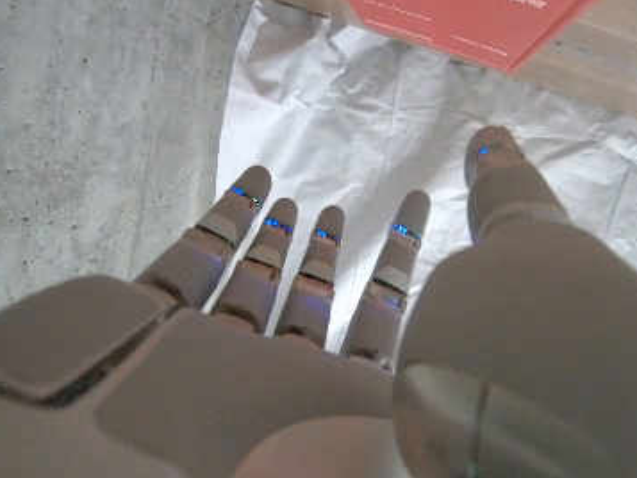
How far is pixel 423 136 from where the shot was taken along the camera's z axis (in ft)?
2.222

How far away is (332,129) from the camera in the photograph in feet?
2.364

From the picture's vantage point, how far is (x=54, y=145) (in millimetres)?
447

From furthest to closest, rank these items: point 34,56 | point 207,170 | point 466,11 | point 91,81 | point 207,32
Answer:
point 207,170 > point 207,32 > point 91,81 > point 34,56 > point 466,11

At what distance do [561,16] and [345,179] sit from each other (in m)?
0.543

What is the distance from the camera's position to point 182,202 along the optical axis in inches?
29.39

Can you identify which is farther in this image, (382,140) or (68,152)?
(382,140)

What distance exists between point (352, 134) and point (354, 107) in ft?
0.142

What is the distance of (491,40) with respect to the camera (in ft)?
0.953

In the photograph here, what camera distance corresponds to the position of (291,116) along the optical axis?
2.267 ft

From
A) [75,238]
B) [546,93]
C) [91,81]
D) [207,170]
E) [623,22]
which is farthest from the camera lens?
[207,170]

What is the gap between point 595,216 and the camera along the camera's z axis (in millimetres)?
630

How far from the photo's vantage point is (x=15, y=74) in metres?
0.384

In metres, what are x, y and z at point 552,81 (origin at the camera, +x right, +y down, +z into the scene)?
(0.335, -0.208, 0.535)

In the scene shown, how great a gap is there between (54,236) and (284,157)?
37.4cm

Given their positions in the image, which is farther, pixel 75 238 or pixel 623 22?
pixel 75 238

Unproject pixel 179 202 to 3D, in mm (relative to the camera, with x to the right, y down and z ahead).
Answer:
(-243, -60, 735)

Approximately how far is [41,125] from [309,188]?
0.424 meters

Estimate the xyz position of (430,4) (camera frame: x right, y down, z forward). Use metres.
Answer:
(0.077, -0.146, 0.261)

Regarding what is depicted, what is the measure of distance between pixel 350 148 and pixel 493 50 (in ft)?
1.351

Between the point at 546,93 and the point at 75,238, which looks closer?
the point at 75,238

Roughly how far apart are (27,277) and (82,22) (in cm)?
25.8

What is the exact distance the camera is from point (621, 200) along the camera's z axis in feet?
2.020
